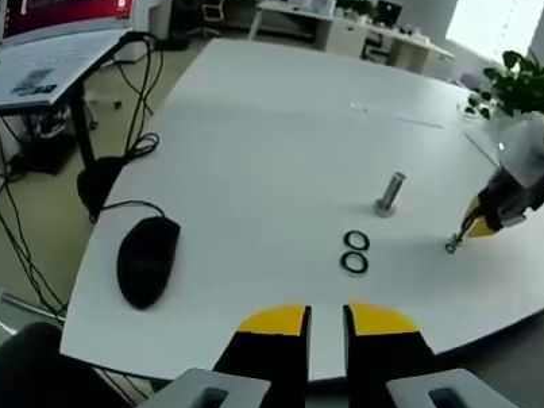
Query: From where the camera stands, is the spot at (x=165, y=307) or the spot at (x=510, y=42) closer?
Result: From the camera's viewpoint, the closer of the spot at (x=165, y=307) and the spot at (x=510, y=42) is the spot at (x=165, y=307).
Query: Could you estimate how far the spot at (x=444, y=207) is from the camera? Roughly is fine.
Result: The camera depth at the spot at (x=444, y=207) is 43 cm.
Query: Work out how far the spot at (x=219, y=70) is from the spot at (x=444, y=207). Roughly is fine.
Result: The 3D distance between the spot at (x=219, y=70) and the spot at (x=444, y=207) comes to 67 cm.
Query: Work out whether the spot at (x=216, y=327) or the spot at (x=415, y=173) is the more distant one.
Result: Out of the spot at (x=216, y=327) and the spot at (x=415, y=173), the one further from the camera is the spot at (x=415, y=173).
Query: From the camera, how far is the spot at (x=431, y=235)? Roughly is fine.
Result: The image puts the spot at (x=431, y=235) at a depth of 38 cm.
